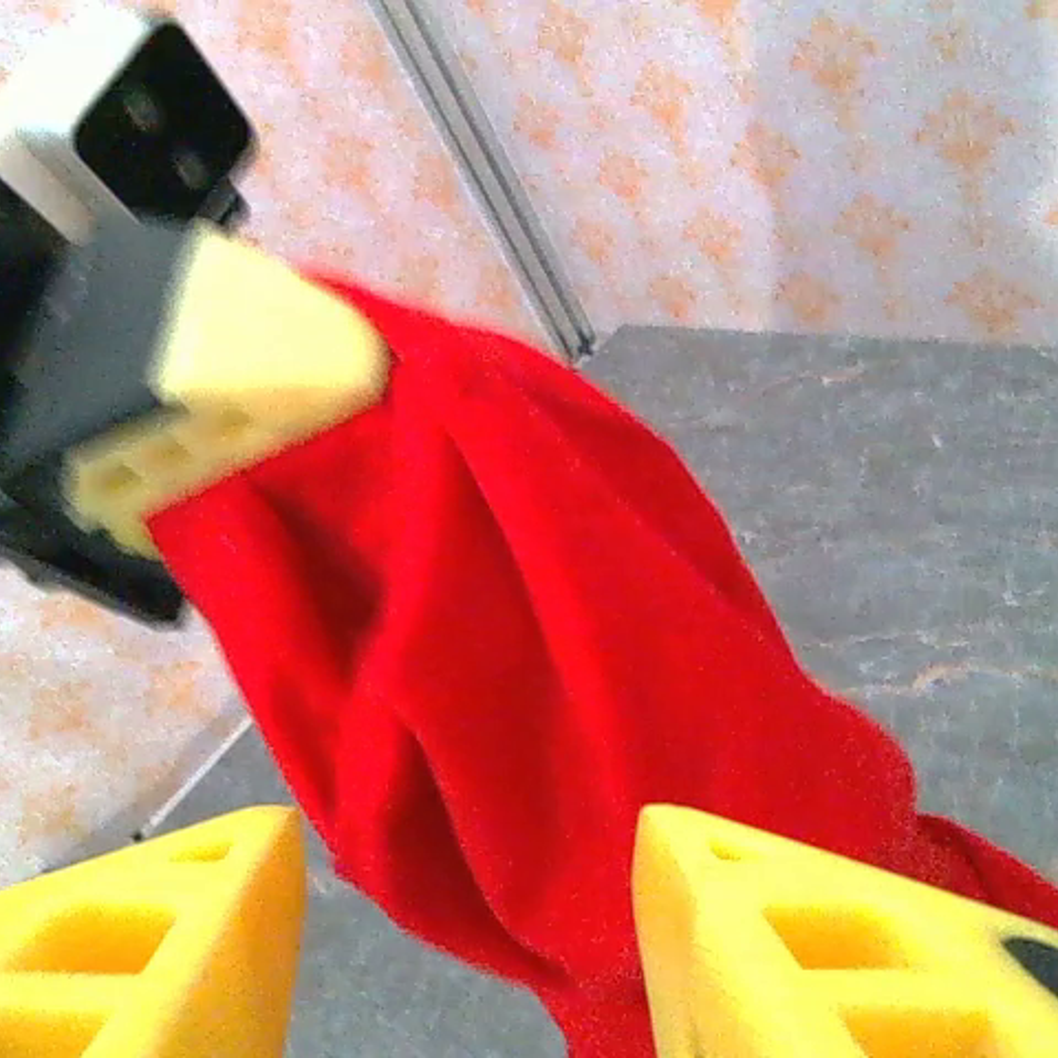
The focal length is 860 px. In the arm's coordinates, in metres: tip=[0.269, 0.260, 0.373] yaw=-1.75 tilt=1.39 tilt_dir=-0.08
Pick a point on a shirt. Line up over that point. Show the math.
Shirt: at (527, 640)
Where the gripper would land: below the image
Error right in the image ~ -0.003 m
Error up in the image ~ 0.053 m
Image right, in the arm's axes = (cos(yaw), sin(yaw)) = (cos(-1.75), sin(-1.75)) = (-0.178, -0.984)
Image up, in the arm's axes = (-sin(yaw), cos(yaw)) = (0.984, -0.178)
Move = error right * image right + error up * image up = -0.003 * (-0.178, -0.984) + 0.053 * (0.984, -0.178) = (0.053, -0.006) m
New position = tip + move = (0.269, 0.260) + (0.053, -0.006) = (0.322, 0.254) m
Length of the move = sqrt(0.053**2 + (-0.006)**2) = 0.053 m
Lined up to begin with (within 0.02 m)? 0.053 >= 0.02, so no
